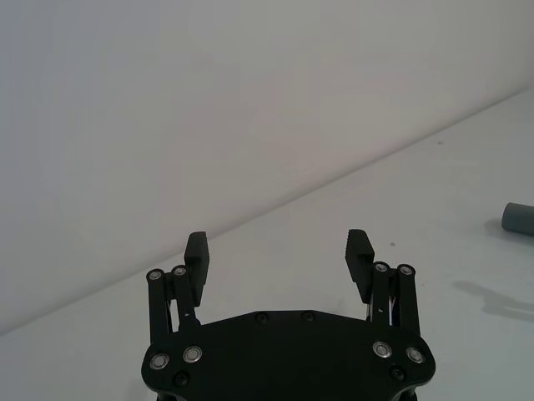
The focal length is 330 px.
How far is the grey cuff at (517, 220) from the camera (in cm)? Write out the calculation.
Actual span ≈ 3.0 cm
Edge pixels: (516, 232), (521, 204)
Apparent span = sqrt((521 - 516)^2 + (232 - 204)^2) = 28 px
Depth = focal length * actual span / apparent span = 330 * 3.0 / 28 = 35.4 cm
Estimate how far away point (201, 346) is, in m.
0.104
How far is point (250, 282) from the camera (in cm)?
38.1
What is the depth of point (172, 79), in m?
0.372
